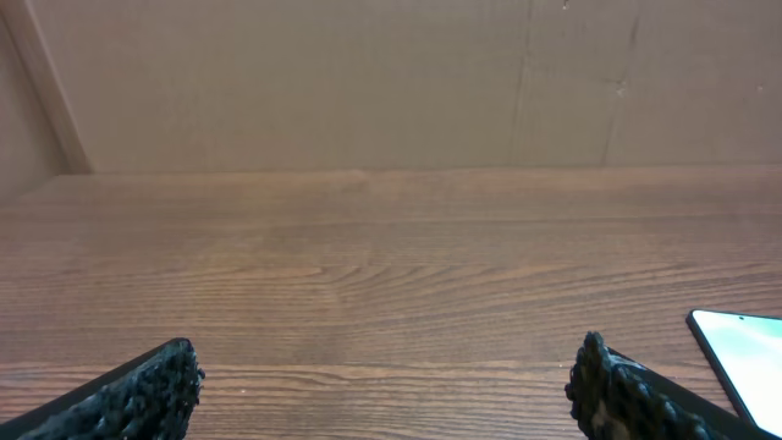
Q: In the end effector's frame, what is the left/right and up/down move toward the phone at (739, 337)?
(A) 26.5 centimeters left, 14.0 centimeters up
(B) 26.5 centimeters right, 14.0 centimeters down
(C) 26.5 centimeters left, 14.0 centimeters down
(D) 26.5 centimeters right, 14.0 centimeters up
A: B
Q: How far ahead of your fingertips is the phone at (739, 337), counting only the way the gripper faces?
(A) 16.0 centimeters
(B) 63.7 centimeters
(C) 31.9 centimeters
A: A
